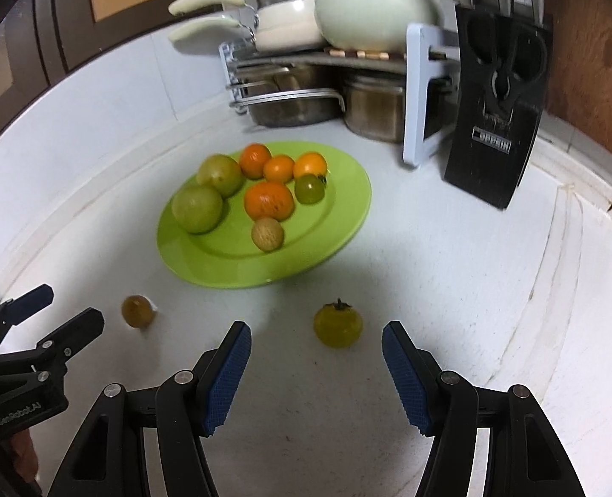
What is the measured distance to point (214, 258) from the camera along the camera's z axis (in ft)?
0.693

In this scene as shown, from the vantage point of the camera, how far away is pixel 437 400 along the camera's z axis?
2.48 inches

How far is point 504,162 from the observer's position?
190mm

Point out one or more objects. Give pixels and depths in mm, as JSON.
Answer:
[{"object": "yellow-green tomato", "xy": [337, 325], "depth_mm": 148}, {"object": "green plate", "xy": [333, 218], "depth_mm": 222}, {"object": "black knife block", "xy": [495, 111], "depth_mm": 171}, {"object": "small brown round fruit", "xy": [136, 310], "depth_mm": 174}, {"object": "metal rack", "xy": [325, 60], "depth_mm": 250}]

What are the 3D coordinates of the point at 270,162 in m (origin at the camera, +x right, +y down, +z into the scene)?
(-0.038, -0.091, 0.266)

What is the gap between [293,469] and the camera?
0.360 feet

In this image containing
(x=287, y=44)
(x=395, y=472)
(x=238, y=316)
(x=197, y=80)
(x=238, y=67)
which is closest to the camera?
(x=395, y=472)

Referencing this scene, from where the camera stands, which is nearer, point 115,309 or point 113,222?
point 115,309

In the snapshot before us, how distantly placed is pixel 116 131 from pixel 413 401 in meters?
0.553

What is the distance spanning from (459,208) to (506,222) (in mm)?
55

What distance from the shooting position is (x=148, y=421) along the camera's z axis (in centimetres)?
5.8

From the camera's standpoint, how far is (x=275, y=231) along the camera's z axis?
20.5 cm

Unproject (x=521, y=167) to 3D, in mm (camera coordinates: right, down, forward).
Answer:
(204, -79, 179)

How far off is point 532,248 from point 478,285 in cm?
8.9

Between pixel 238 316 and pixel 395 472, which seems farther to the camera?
pixel 238 316

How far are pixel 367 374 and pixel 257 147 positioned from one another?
248 mm

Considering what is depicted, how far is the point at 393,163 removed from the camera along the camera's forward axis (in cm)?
29.4

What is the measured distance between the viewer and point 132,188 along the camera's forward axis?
365 mm
